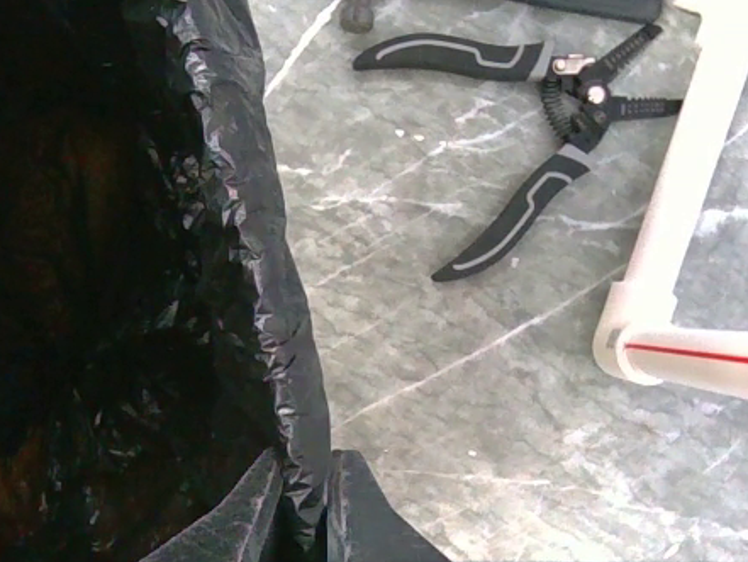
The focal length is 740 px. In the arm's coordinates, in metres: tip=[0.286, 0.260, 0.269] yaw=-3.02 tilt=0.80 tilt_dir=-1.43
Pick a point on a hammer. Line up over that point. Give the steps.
Hammer: pixel (613, 0)
Spot straight below the gripper: (345, 372)
Gap right in the image: about 0.140 m
Gap up in the image: about 0.196 m
Image right, in the arm's axes = (cos(yaw), sin(yaw)) = (cos(-3.02), sin(-3.02)) = (-0.993, -0.121)
Image up, in the arm's axes = (-sin(yaw), cos(yaw)) = (0.121, -0.993)
Move = gap right * image right + gap up * image up = 0.140 * (-0.993, -0.121) + 0.196 * (0.121, -0.993) = (-0.115, -0.212) m
Goal = tip + move = (0.286, 0.260) + (-0.115, -0.212) = (0.171, 0.048) m
Length of the move = sqrt((-0.115)^2 + (-0.212)^2) = 0.241 m
Lined up before moving (within 0.02 m)? 0.241 >= 0.02, so no
